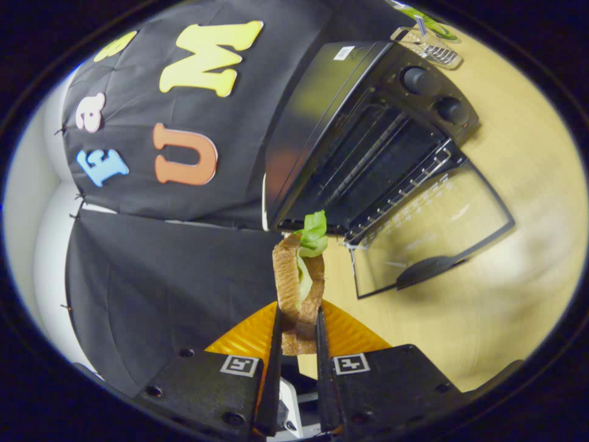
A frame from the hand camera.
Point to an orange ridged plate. [351, 334]
